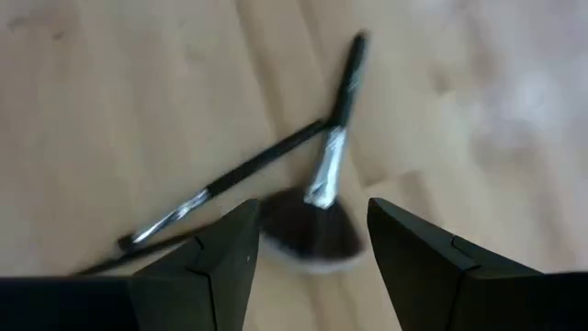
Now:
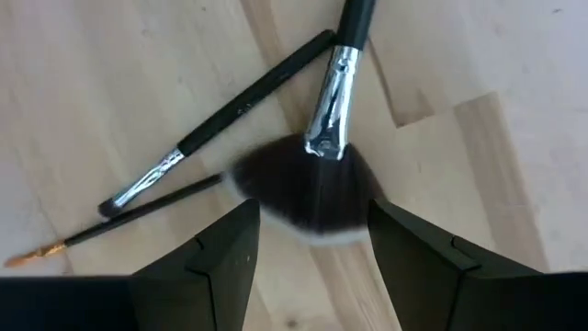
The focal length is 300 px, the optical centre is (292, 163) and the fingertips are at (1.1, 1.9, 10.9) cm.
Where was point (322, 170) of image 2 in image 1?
[318, 215]
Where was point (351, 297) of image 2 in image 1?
[333, 326]
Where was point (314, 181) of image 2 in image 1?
[313, 223]
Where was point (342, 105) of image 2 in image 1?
[332, 169]
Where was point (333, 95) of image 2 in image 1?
[328, 160]
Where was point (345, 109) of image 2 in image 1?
[335, 172]
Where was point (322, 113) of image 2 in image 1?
[320, 173]
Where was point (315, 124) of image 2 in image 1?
[312, 182]
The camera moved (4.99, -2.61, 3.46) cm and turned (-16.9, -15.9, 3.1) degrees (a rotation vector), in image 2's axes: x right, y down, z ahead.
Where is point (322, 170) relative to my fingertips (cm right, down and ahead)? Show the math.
Same point in image 1: (318, 215)
Lens distortion: small
Without the rotation = (318, 215) rotated by (16.9, 15.9, -3.1) degrees = (407, 122)
Disparity in x = 407 - 322 = 85 px
Pixels from centre = 407 - 292 = 115 px
Depth = (focal length * move right - pixels from centre * move ahead) / disparity = (300 * 4.99 - 115 * 3.46) / 85 = (1497 - 397.9) / 85 = 1099.1 / 85 = 12.9 cm
Right of the camera = (x - centre x) * depth / focal length = (322 - 292) * 12.9 / 300 = 1.3 cm
Down from the camera = (y - centre y) * depth / focal length = (170 - 163) * 12.9 / 300 = 0.3 cm
From the fingertips = (right, down, depth) - fingertips = (1.3, 0.3, 12.9) - (1.1, 1.9, 10.9) = (0.2, -1.6, 2.0) cm
If I closed now, would that point be between the fingertips? no
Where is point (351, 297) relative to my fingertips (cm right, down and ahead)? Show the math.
Same point in image 1: (333, 326)
Lens distortion: small
Without the rotation = (333, 326) rotated by (16.9, 15.9, -3.1) degrees = (421, 228)
Disparity in x = 421 - 351 = 70 px
Pixels from centre = 421 - 292 = 129 px
Depth = (focal length * move right - pixels from centre * move ahead) / disparity = (300 * 4.99 - 129 * 3.46) / 70 = (1497 - 446.34) / 70 = 1050.66 / 70 = 15.0 cm
Right of the camera = (x - centre x) * depth / focal length = (351 - 292) * 15.0 / 300 = 3.0 cm
Down from the camera = (y - centre y) * depth / focal length = (297 - 163) * 15.0 / 300 = 6.7 cm
From the fingertips = (right, down, depth) - fingertips = (3.0, 6.7, 15.0) - (1.1, 1.9, 10.9) = (1.9, 4.8, 4.1) cm
If I closed now, would that point be between the fingertips? no
